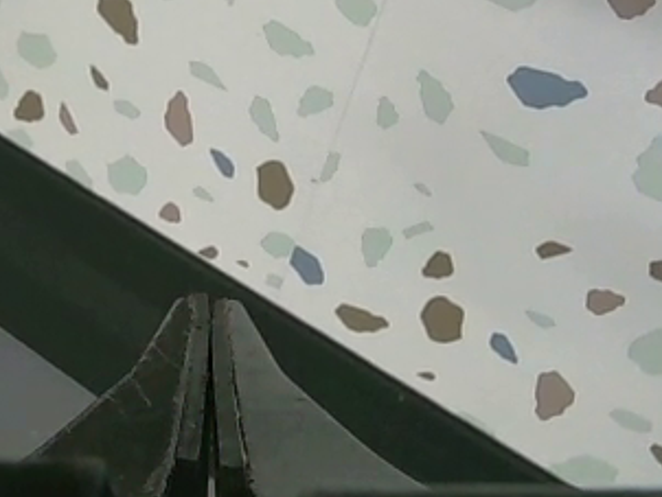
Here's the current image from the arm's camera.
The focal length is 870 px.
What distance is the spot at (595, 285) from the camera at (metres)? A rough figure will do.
0.26 m
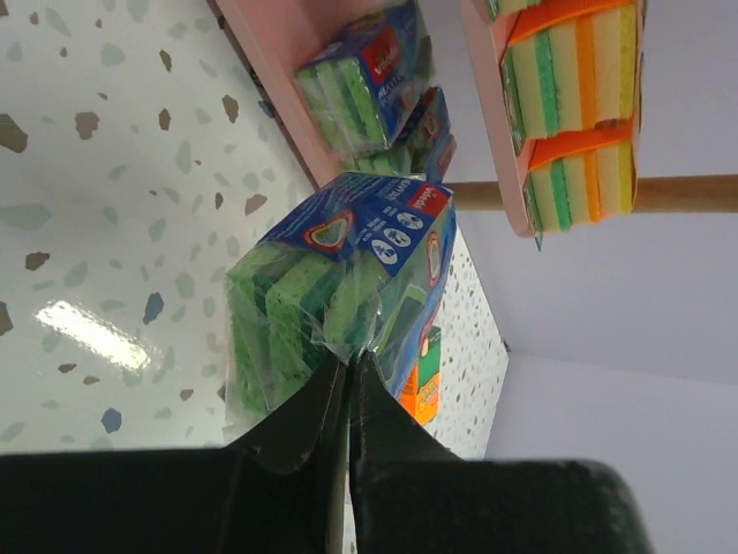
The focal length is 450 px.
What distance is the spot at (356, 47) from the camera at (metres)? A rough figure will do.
0.33 m
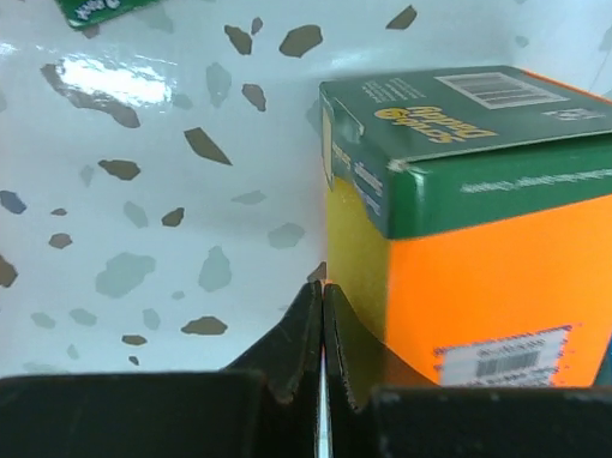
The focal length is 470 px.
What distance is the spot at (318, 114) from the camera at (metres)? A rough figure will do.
0.16 m
